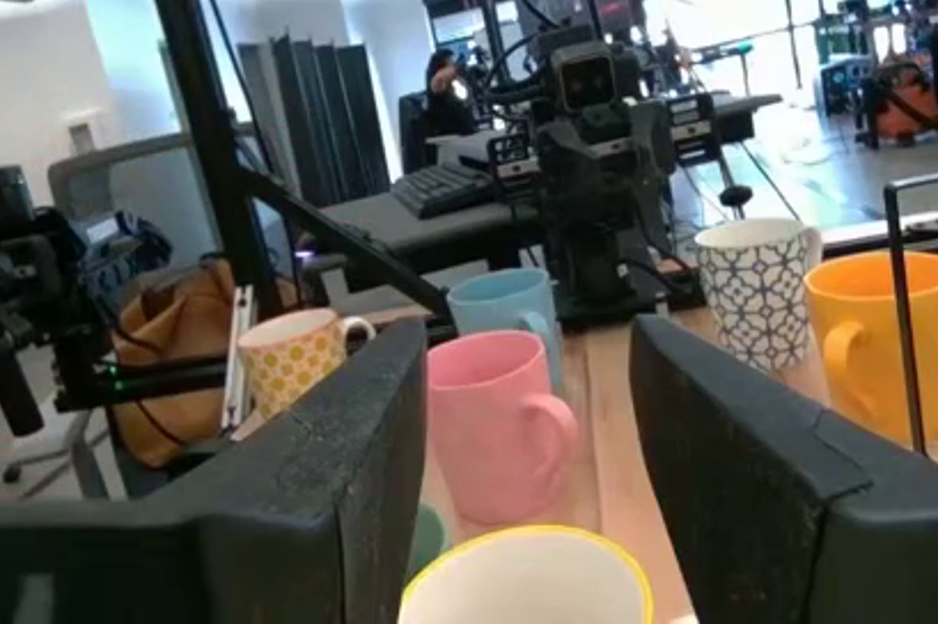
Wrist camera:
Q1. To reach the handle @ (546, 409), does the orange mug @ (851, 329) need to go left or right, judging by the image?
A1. Left.

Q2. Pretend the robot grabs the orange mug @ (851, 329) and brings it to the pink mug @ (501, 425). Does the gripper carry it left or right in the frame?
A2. Left.

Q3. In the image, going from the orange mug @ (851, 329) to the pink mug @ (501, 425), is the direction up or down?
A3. Down.

